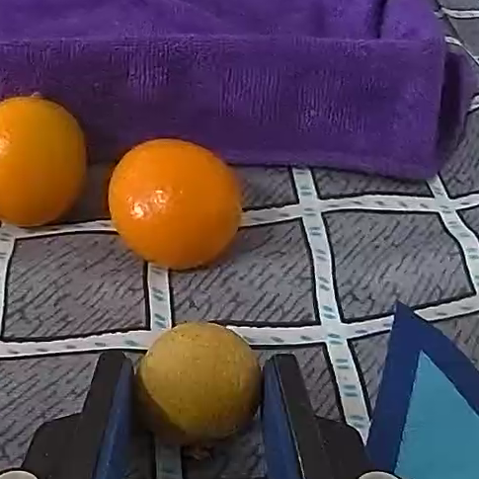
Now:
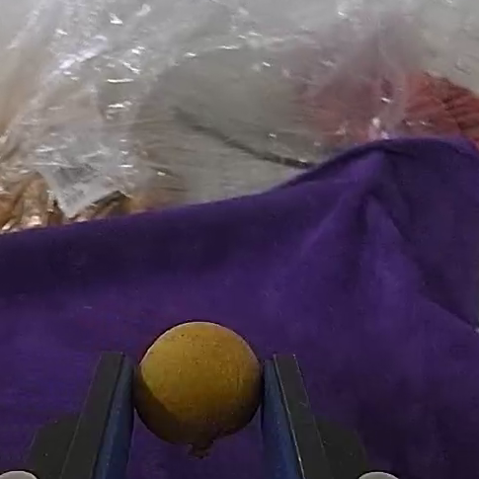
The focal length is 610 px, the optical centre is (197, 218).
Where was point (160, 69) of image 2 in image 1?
out of view
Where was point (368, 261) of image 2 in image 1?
out of view
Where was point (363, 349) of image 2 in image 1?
out of view
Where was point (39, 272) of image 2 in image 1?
out of view
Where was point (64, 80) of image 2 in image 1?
out of view
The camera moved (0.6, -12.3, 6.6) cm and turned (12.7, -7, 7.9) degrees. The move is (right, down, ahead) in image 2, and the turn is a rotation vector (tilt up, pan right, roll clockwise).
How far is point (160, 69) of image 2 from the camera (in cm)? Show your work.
Match in image 1: out of view, so can't triangulate
Depth by eye ≈ 27.1 cm
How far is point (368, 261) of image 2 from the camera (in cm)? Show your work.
Match in image 1: out of view, so can't triangulate
Depth by eye ≈ 23.2 cm
